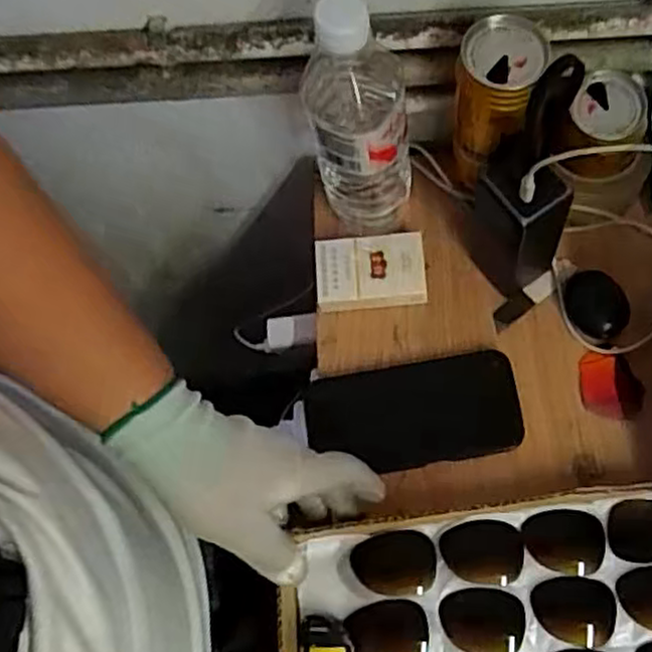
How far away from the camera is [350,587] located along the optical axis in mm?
516

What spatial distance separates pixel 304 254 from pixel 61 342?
17.55 inches

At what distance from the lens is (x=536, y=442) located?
0.555m

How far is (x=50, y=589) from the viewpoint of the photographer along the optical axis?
13.03 inches

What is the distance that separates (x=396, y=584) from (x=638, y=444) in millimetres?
221

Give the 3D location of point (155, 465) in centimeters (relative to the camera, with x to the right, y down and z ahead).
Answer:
(-8.8, 7.8, 42.0)

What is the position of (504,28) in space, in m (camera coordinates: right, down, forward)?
(0.126, -0.202, 0.488)

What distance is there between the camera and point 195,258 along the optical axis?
0.899m

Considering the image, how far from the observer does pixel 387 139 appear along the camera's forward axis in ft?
1.674

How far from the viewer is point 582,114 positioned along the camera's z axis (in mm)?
530

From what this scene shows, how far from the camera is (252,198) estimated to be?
761 millimetres

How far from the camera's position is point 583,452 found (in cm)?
54.6

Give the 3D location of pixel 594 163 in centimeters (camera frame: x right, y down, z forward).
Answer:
(21.4, -12.7, 54.5)

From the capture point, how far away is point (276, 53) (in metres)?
0.542

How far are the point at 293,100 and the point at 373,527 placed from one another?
0.344m
